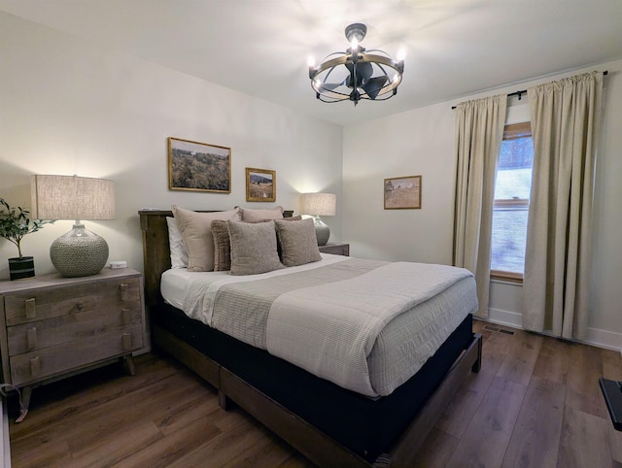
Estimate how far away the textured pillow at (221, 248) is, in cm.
221.5
